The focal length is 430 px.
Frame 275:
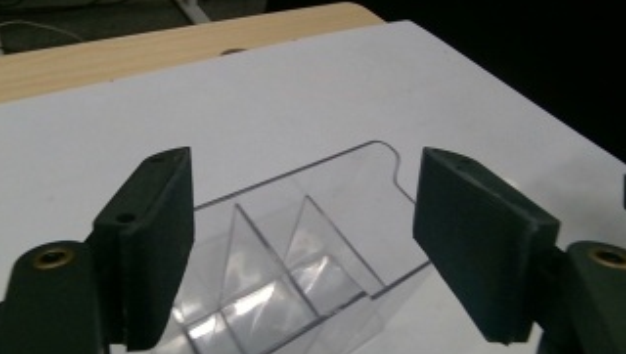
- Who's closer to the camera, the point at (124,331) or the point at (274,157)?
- The point at (124,331)
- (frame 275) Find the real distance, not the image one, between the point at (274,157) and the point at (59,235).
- 6.3 in
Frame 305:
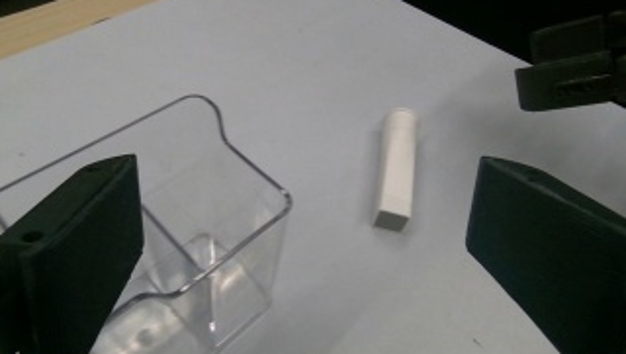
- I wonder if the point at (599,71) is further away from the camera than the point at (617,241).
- Yes
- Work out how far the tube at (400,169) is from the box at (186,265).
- 6.4 in
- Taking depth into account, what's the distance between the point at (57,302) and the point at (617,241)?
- 3.5 in
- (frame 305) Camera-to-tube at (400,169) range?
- 10.8 in
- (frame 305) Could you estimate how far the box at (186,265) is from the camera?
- 5.9 in
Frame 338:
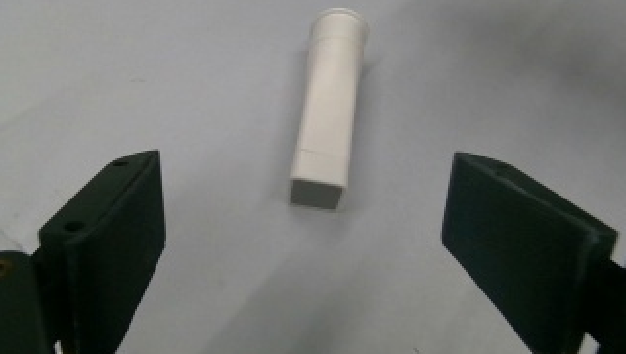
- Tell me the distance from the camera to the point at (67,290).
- 2.7 in
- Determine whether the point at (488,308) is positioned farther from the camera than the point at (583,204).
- No
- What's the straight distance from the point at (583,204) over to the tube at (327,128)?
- 4.3 in
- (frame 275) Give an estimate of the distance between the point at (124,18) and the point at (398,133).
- 60.1 in
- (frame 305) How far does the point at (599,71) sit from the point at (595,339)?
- 7.3 in
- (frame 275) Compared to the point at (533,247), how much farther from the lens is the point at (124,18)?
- 58.6 in
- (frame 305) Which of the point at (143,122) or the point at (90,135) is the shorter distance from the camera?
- The point at (143,122)
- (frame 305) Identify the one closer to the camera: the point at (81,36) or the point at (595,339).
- The point at (595,339)
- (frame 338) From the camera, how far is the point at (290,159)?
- 6.8 in
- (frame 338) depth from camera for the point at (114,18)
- 8.1 in
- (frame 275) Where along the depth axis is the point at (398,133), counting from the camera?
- 15.5 in
